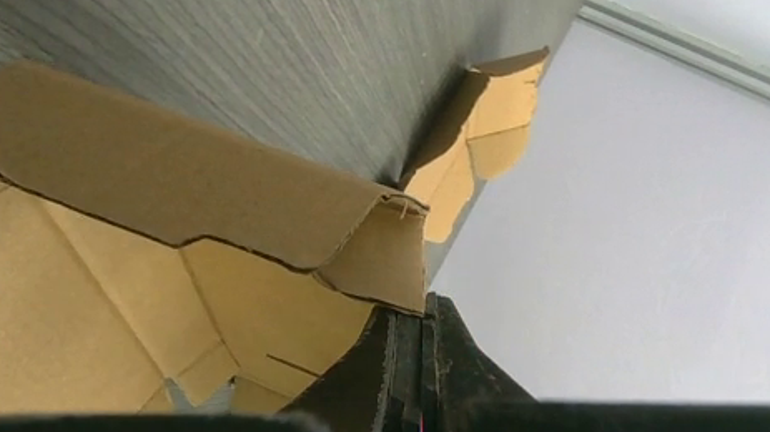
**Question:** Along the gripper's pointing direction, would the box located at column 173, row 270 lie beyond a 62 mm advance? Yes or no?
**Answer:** no

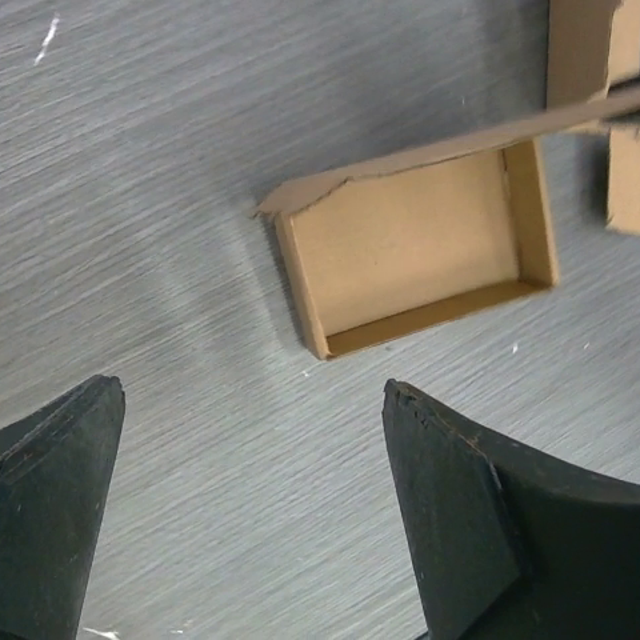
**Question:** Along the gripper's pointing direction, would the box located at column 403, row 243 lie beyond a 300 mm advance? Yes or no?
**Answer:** no

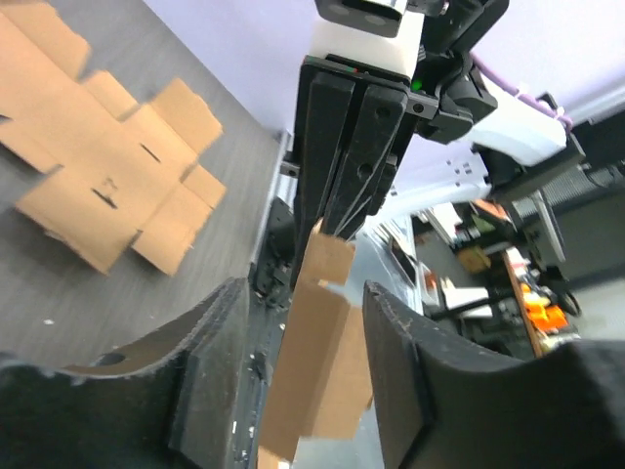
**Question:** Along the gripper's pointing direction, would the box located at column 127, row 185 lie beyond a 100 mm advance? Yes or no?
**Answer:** yes

